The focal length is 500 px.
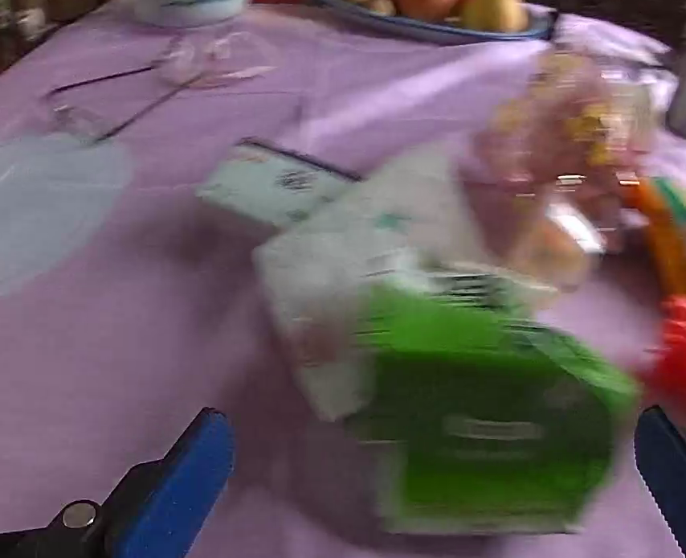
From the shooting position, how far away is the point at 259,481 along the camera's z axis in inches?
5.84

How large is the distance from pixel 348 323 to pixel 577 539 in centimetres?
11.0

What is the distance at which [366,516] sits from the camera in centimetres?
14.1

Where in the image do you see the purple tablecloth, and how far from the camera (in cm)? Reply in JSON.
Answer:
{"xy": [33, 401], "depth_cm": 16.1}

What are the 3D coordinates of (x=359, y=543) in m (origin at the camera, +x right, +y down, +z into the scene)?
(0.002, 0.079, 0.134)

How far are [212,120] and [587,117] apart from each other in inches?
9.41

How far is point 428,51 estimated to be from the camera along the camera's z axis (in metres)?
0.455

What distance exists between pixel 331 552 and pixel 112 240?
17.6 centimetres

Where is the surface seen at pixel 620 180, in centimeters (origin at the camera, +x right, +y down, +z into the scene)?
(12.4, -4.5, 19.5)

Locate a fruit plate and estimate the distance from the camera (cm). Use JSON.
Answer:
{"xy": [434, 15], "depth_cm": 50.8}

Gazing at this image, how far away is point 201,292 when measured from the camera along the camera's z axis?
207 millimetres

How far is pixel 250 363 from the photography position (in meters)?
0.182

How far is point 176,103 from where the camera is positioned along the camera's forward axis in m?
0.337

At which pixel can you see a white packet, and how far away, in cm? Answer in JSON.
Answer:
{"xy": [346, 272], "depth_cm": 18.7}

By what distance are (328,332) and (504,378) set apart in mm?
79

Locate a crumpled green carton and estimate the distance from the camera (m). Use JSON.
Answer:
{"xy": [499, 425], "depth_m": 0.114}

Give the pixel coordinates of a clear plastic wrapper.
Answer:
(563, 144)

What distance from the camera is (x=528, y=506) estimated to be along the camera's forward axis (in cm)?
11.9

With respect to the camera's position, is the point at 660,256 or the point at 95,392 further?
the point at 660,256

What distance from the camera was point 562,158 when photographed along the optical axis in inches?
8.03

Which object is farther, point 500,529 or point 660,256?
point 660,256

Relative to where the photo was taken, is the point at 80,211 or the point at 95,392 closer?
the point at 95,392
